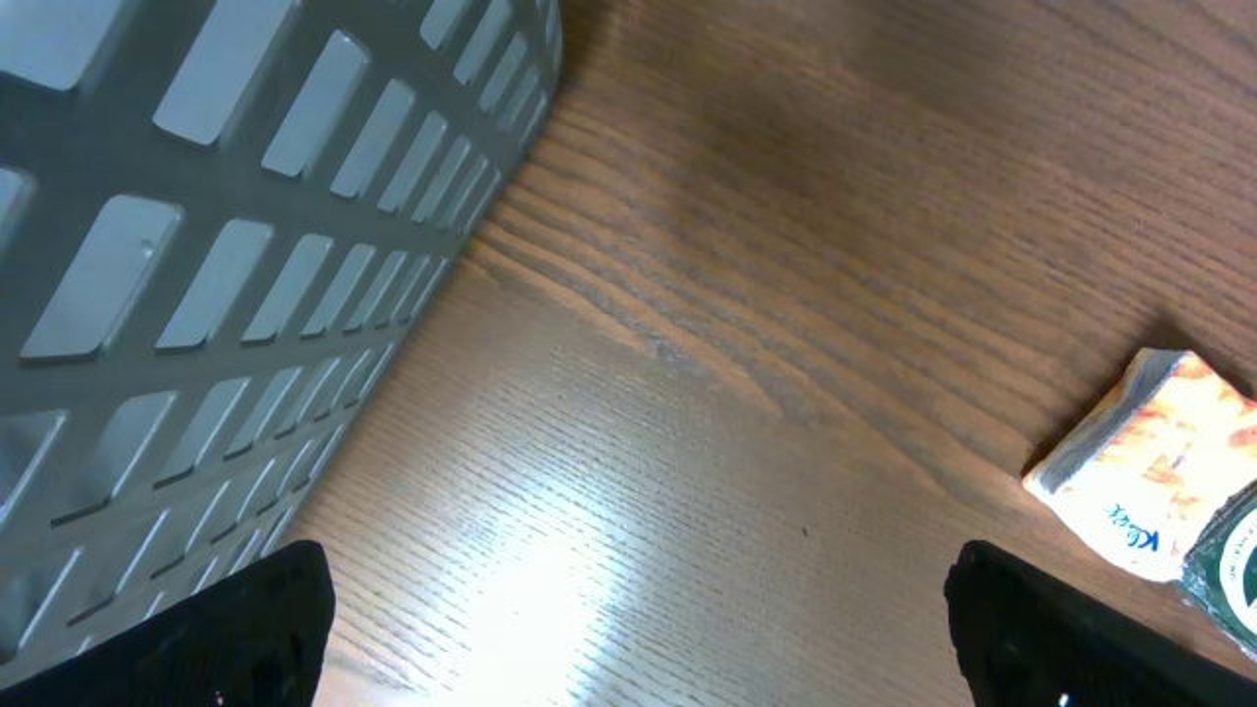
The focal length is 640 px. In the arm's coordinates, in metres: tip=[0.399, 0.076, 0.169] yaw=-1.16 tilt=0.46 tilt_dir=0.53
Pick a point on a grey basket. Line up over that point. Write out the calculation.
Grey basket: at (264, 148)
Spot straight below the gripper: (655, 433)
Error right in the picture ≈ -0.068 m
Error up in the picture ≈ 0.071 m
Picture right, in the arm's axes = (cos(yaw), sin(yaw)) = (cos(-1.16), sin(-1.16)) = (0.399, -0.917)
Picture up, in the arm's axes = (-sin(yaw), cos(yaw)) = (0.917, 0.399)
Move = error right · picture right + error up · picture up = -0.068 · (0.399, -0.917) + 0.071 · (0.917, 0.399) = (0.038, 0.091) m
Goal = tip + move = (0.399, 0.076) + (0.038, 0.091) = (0.437, 0.167) m
Distance to move = √(0.038² + 0.091²) = 0.099 m
Already lined up (within 0.02 m)? 0.099 ≥ 0.02, so no
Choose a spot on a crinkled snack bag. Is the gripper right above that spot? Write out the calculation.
Crinkled snack bag: at (1153, 462)
Spot straight below the gripper: (655, 433)
Error right in the picture ≈ 0.185 m
Error up in the picture ≈ -0.003 m
Picture right, in the arm's axes = (cos(yaw), sin(yaw)) = (cos(-1.16), sin(-1.16)) = (0.399, -0.917)
Picture up, in the arm's axes = (-sin(yaw), cos(yaw)) = (0.917, 0.399)
Move = error right · picture right + error up · picture up = 0.185 · (0.399, -0.917) + (-0.003) · (0.917, 0.399) = (0.071, -0.171) m
Goal = tip + move = (0.399, 0.076) + (0.071, -0.171) = (0.470, -0.095) m
Distance to move = √(0.071² + (-0.171)²) = 0.185 m
Lined up (within 0.02 m)? 0.185 ≥ 0.02, so no
